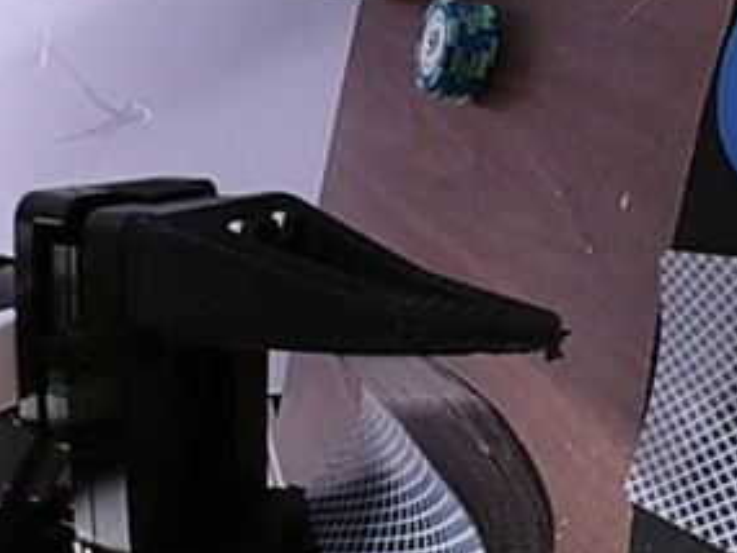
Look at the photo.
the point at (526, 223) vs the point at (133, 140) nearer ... the point at (526, 223)
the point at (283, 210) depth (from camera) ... 19.4cm
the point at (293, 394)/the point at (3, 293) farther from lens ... the point at (293, 394)
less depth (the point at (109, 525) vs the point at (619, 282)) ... the point at (109, 525)
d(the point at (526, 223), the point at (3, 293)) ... 17.3cm
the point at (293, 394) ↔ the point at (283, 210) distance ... 41.6cm
